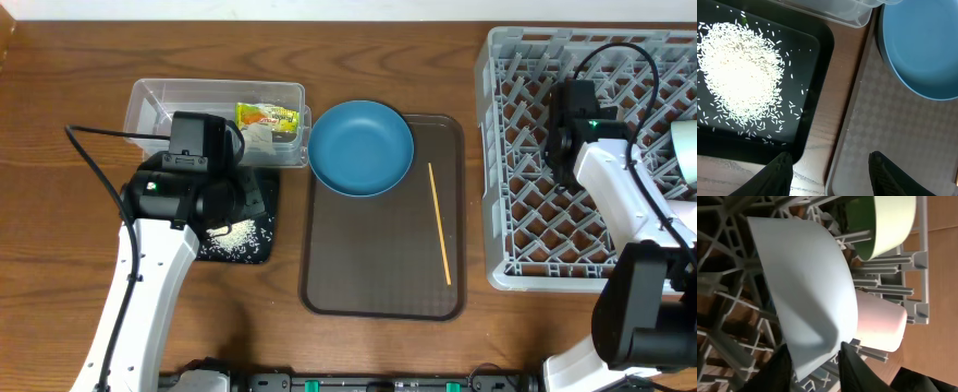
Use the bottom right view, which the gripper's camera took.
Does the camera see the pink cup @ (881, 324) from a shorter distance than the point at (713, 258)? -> No
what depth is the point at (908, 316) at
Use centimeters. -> 36.0 centimeters
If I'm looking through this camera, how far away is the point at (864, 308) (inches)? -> 8.8 inches
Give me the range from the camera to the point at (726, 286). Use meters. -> 0.160 meters
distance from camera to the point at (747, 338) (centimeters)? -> 19.0 centimeters
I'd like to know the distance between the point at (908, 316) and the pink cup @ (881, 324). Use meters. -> 0.171 meters
